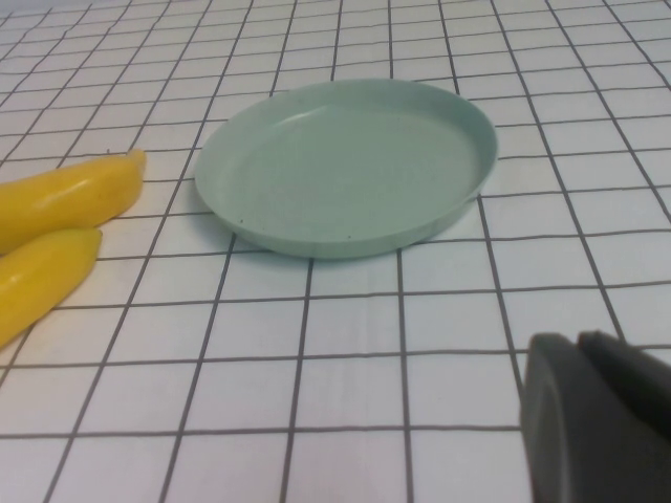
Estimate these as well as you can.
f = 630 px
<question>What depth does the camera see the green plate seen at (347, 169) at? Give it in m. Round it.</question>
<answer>Around 0.42 meters.</answer>
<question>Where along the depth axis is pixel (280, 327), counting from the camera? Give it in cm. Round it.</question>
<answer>Around 32 centimeters.</answer>
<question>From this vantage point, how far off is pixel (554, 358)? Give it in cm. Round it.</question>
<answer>Around 11 centimeters.</answer>
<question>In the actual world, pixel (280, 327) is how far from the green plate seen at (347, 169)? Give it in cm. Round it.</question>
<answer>Around 14 centimeters.</answer>
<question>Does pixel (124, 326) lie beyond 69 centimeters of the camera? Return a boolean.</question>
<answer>False</answer>
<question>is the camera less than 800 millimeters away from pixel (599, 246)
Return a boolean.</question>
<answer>True</answer>
